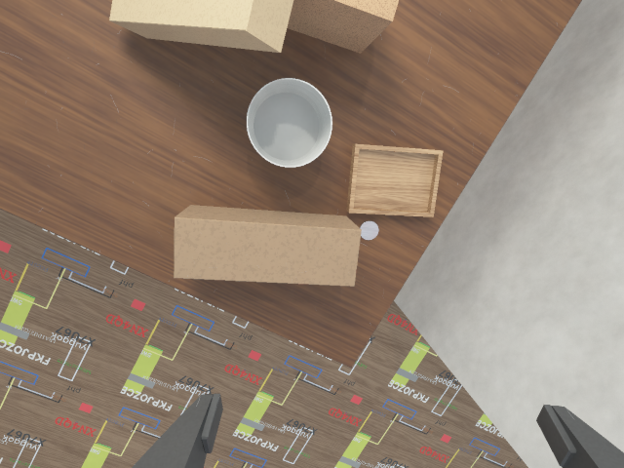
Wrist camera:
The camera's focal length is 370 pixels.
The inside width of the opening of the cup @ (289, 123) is 3.0 in.
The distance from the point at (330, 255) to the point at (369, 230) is 3.7 in.
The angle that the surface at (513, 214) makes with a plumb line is 0 degrees.
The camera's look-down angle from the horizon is 75 degrees.
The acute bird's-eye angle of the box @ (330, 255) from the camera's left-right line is 5 degrees.
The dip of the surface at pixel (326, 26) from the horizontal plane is 90 degrees.
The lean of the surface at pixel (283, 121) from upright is 90 degrees.
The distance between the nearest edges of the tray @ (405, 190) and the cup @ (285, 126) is 1.5 in.
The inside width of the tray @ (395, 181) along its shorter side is 2.6 in.
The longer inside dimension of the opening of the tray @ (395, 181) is 3.6 in.
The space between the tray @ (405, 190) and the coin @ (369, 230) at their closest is 0.4 in.
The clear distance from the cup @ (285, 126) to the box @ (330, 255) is 2.1 in.
